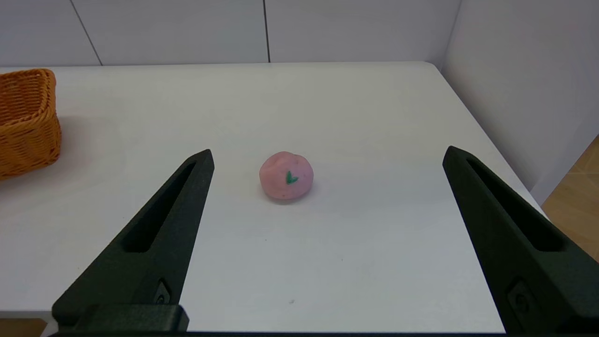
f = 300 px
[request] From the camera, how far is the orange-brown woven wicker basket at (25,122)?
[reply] 369 mm.
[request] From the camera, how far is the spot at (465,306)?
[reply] 252 mm.
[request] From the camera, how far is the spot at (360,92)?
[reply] 557 mm.
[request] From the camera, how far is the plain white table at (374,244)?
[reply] 302 mm.
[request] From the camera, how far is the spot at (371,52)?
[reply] 663 mm.
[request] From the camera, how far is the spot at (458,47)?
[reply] 604 mm.
